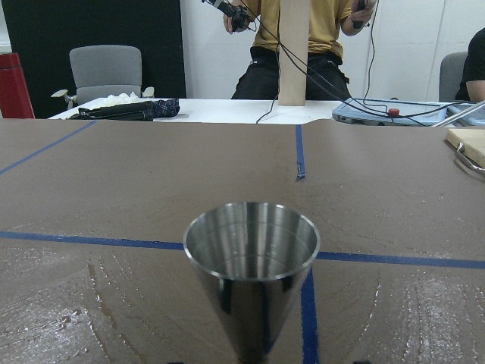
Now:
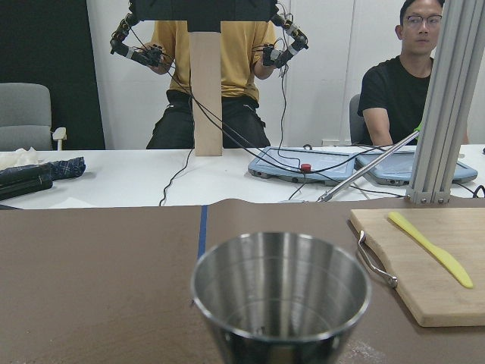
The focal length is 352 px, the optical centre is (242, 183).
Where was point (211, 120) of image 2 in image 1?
[296, 65]
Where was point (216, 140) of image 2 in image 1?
[300, 90]
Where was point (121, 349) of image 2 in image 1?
[240, 200]
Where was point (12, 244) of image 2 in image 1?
[137, 140]
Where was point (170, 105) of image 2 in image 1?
[254, 61]
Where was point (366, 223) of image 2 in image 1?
[465, 137]
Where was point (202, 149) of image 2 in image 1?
[286, 99]
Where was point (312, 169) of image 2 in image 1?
[400, 114]
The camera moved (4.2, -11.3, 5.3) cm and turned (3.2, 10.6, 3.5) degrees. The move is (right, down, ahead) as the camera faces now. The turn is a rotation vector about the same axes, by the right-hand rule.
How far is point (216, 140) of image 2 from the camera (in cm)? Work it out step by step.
Match in image 1: (300, 90)
Lens distortion: small
With the camera's turn undone = (300, 90) rotated by (-3.2, -10.6, -3.5) degrees = (229, 110)
Parallax in y = 110 - 140 = -30 px
Pixels from centre = 110 - 183 = -73 px
Depth = (focal length * move down - pixels from centre * move ahead) / parallax = (352 * (-11.3) - (-73) * 5.3) / (-30) = (-3977.6 - (-386.9)) / (-30) = -3590.7 / (-30) = 119.7 cm
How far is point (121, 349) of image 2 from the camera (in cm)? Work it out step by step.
Match in image 1: (240, 200)
Lens distortion: small
With the camera's turn undone = (240, 200) rotated by (-3.2, -10.6, -3.5) degrees = (176, 222)
Parallax in y = 222 - 349 = -127 px
Pixels from centre = 222 - 183 = 39 px
Depth = (focal length * move down - pixels from centre * move ahead) / parallax = (352 * (-11.3) - 39 * 5.3) / (-127) = (-3977.6 - 206.7) / (-127) = -4184.3 / (-127) = 32.9 cm
